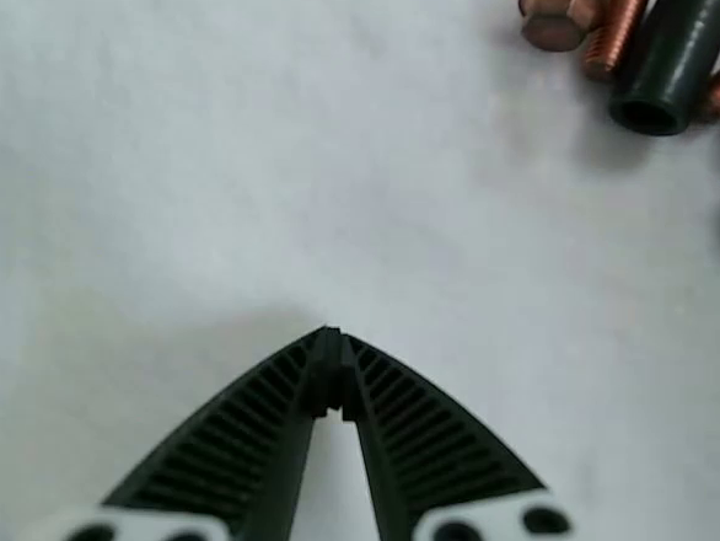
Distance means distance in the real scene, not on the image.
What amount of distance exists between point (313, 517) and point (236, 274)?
0.062m

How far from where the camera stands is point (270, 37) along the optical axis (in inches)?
5.80

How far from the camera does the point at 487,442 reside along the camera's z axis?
0.091m

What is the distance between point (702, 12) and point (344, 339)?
10.9 cm

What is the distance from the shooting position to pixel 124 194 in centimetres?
14.6

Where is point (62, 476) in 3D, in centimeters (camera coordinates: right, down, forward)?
(-7.4, 5.1, 14.0)

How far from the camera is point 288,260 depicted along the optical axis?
141 mm

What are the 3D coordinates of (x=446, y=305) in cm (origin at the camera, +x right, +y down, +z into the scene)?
(2.1, 0.9, 13.7)

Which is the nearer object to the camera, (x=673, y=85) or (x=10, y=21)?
(x=673, y=85)

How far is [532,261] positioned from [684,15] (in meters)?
0.065

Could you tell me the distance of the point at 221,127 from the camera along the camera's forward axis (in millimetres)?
145

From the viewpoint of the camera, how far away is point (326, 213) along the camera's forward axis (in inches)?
5.56

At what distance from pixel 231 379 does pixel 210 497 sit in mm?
58

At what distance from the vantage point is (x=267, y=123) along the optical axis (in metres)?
0.145

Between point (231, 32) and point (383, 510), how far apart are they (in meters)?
0.123

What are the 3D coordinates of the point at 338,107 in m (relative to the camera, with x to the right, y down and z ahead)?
(-0.006, -0.042, 0.144)

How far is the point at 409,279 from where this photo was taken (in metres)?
0.138

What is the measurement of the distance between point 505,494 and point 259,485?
0.036m

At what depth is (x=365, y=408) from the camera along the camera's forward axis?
10.2 cm

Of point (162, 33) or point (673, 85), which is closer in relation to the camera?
point (673, 85)
